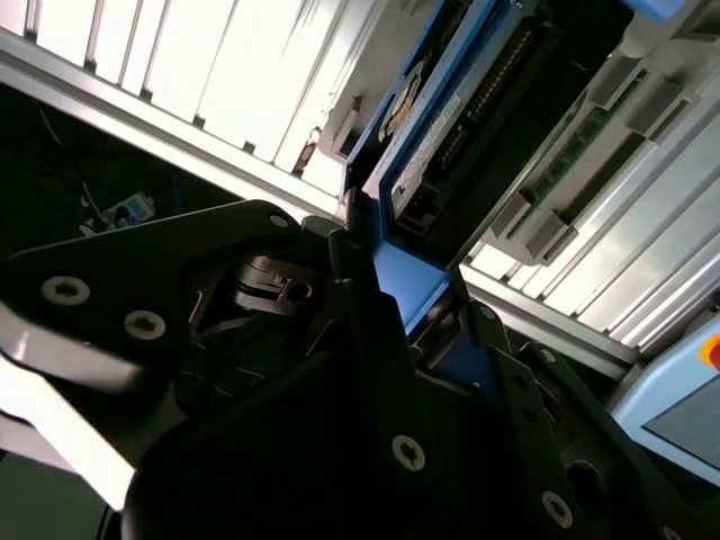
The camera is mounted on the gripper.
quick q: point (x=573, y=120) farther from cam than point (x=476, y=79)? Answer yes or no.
Yes.
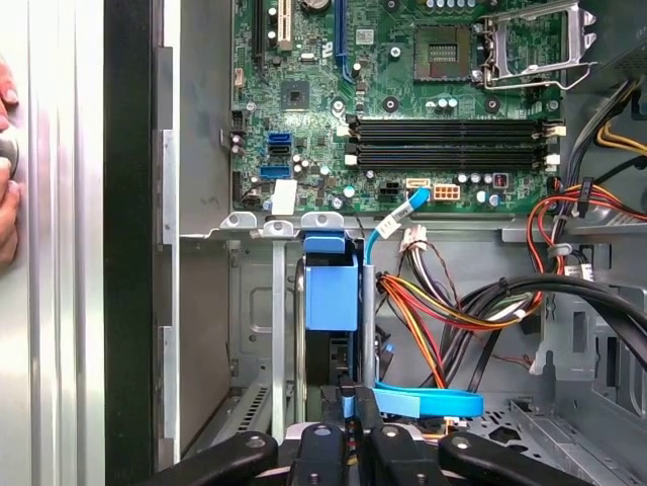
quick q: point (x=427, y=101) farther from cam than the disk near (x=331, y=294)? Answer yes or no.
Yes.
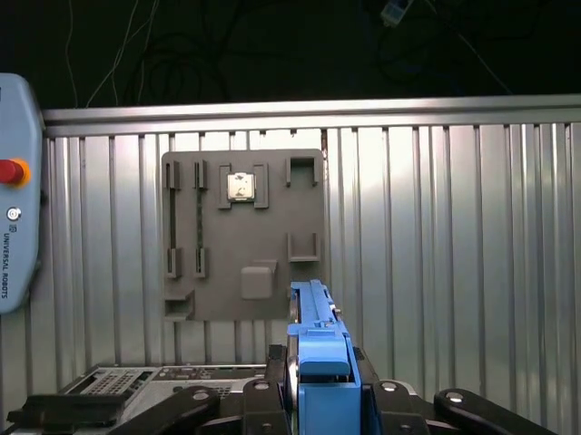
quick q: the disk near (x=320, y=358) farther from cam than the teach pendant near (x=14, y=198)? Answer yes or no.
No.
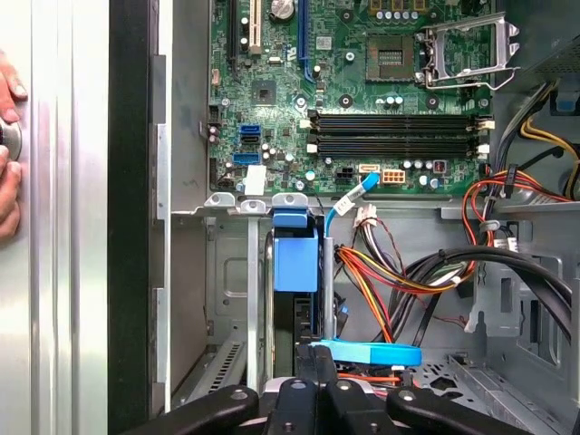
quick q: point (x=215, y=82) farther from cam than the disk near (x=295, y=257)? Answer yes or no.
Yes.
